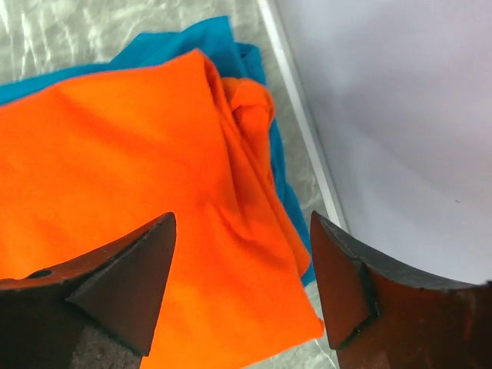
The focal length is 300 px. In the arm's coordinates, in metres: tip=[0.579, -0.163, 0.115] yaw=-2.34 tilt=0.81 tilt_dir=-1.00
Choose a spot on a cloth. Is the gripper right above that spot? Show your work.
Cloth: pixel (234, 59)
Spot straight below the gripper: (233, 211)
Error right in the image: about 0.007 m
Error up in the image: about 0.095 m
Image right, in the arm's axes = (cos(yaw), sin(yaw)) = (cos(-2.34), sin(-2.34)) = (-0.696, -0.718)
Image up, in the arm's axes = (-sin(yaw), cos(yaw)) = (0.718, -0.696)
Move = error right * image right + error up * image up = 0.007 * (-0.696, -0.718) + 0.095 * (0.718, -0.696) = (0.063, -0.071) m
Target = tip + move = (0.579, -0.163) + (0.063, -0.071) = (0.642, -0.234) m
Distance to move = sqrt(0.063^2 + (-0.071)^2) = 0.095 m
Lined up (within 0.02 m)? 0.095 >= 0.02, so no
